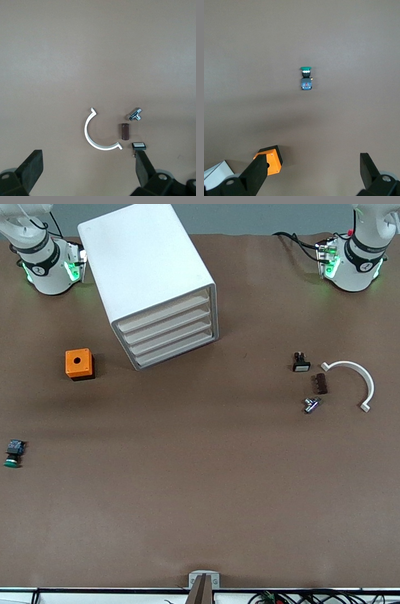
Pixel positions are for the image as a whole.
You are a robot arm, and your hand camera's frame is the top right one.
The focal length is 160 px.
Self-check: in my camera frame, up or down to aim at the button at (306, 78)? up
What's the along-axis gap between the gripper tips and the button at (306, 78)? 38.8 centimetres
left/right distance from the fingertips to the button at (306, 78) left: 4.6 centimetres
